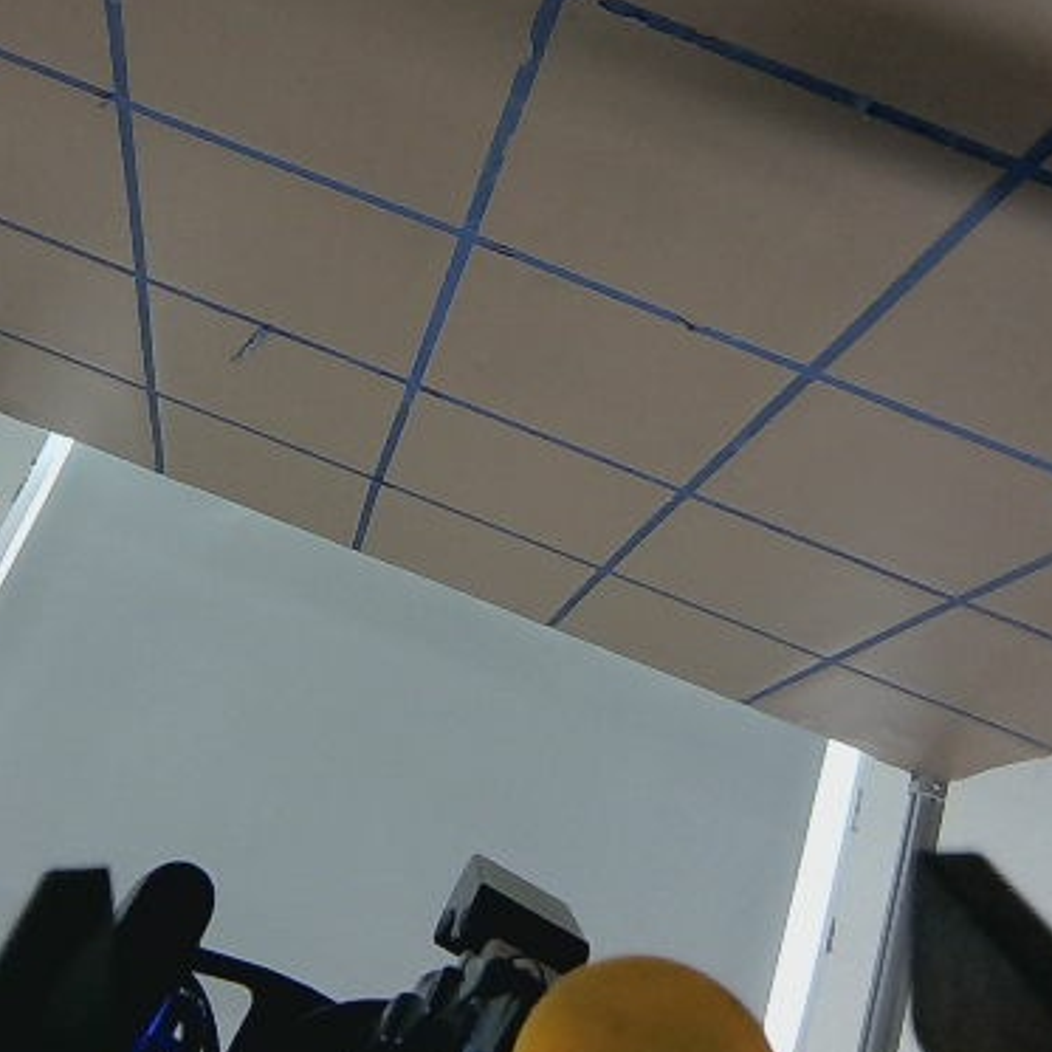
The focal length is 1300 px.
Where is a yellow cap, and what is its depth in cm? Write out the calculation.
Pixel: (624, 1025)
Opposite edges: (526, 1025), (757, 1025)
Span in the image = 757 - 526 = 231 px
Real span ~ 3.0 cm
Depth = focal length * real span / span in the image = 1300 * 3.0 / 231 = 16.9 cm
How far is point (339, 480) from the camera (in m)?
1.313
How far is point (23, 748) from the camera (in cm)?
230.9
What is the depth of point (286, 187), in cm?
85.9
